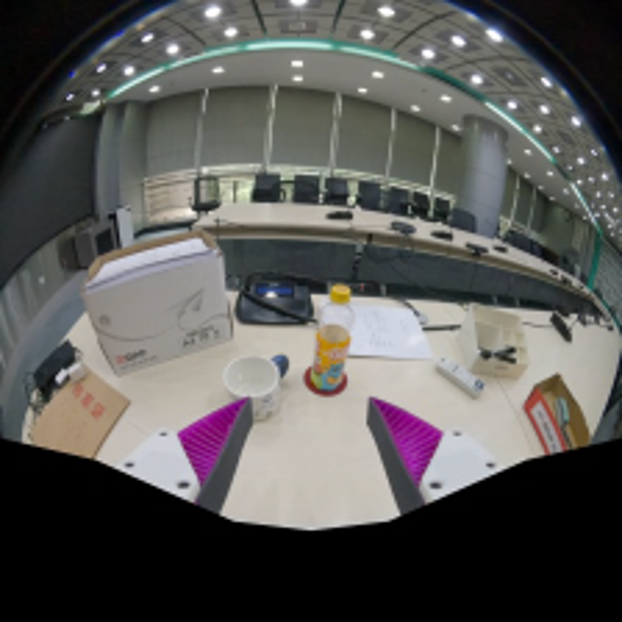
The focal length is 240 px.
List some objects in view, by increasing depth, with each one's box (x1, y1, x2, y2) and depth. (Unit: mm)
1. white cardboard box: [83, 230, 233, 375], 387 mm
2. orange juice bottle: [311, 283, 355, 392], 392 mm
3. white mug: [222, 355, 289, 422], 436 mm
4. white remote control: [436, 358, 486, 397], 482 mm
5. beige open box: [458, 305, 528, 378], 533 mm
6. white paper sheet: [350, 303, 433, 361], 620 mm
7. black office chair: [447, 208, 478, 233], 2856 mm
8. black office chair: [292, 175, 319, 203], 3969 mm
9. black office chair: [192, 175, 222, 214], 4035 mm
10. black office chair: [253, 172, 283, 203], 4043 mm
11. black office chair: [322, 178, 350, 205], 4595 mm
12. black office chair: [355, 180, 380, 211], 4635 mm
13. black office chair: [386, 186, 411, 217], 4822 mm
14. black office chair: [411, 192, 433, 219], 5134 mm
15. black office chair: [433, 197, 450, 222], 5313 mm

